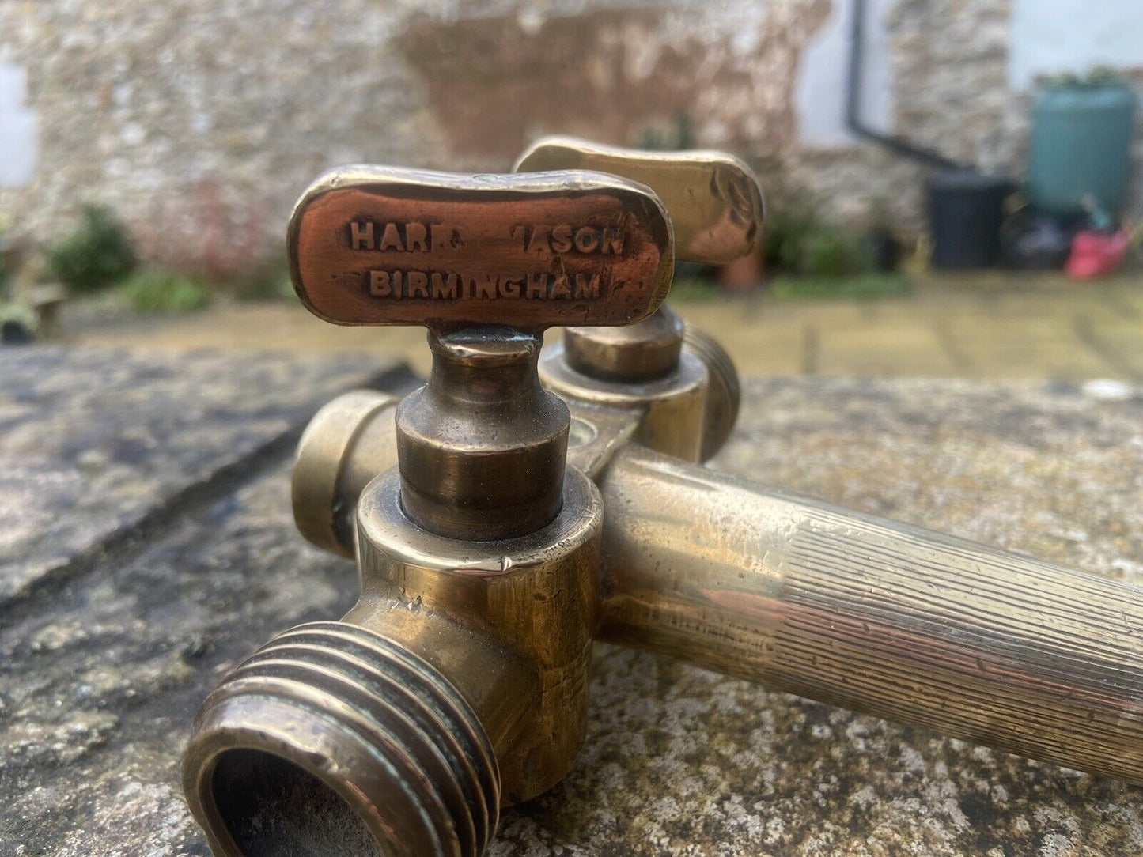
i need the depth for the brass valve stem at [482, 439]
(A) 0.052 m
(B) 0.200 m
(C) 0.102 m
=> B
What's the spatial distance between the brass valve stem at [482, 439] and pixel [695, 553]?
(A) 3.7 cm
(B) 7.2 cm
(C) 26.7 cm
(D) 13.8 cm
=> A
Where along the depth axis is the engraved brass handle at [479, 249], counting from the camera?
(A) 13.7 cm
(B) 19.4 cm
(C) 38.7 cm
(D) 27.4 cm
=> B
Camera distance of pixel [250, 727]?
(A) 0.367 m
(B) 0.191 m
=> B
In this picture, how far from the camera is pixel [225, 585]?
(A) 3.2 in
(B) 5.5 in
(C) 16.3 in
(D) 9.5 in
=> D
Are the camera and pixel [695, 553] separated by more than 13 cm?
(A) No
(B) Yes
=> B
